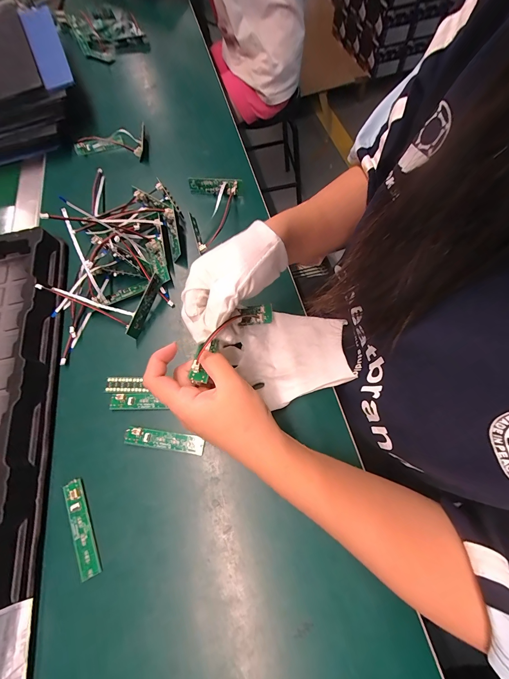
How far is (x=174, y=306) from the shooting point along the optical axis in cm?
35.9

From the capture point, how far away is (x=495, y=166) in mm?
153

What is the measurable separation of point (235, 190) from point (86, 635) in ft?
1.701

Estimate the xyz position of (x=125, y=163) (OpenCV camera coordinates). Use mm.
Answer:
(-218, -298, 478)

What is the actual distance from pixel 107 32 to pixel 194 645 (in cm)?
111.6

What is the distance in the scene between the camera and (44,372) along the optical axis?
31.8cm

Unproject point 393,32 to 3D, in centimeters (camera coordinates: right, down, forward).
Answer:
(69.2, -152.6, 140.2)

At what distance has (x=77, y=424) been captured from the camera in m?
0.305

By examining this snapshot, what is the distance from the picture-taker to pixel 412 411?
0.217 meters

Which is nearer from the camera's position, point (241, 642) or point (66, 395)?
point (241, 642)

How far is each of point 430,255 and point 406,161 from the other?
0.277 ft

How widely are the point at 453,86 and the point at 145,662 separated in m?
0.482

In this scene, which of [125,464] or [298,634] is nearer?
[298,634]

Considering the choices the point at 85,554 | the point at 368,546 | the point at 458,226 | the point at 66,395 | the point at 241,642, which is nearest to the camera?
the point at 458,226

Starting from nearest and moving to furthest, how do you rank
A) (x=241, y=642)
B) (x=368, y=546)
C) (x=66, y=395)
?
(x=368, y=546) < (x=241, y=642) < (x=66, y=395)

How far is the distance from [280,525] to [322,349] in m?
0.178

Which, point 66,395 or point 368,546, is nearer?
point 368,546

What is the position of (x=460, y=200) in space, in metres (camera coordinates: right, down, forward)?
(0.125, -0.084, 0.171)

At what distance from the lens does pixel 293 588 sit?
239 millimetres

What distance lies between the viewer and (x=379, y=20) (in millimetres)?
1399

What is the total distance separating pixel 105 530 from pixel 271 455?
0.608 feet

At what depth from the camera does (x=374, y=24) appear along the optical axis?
1.440m

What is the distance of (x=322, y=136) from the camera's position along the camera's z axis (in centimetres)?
151.9
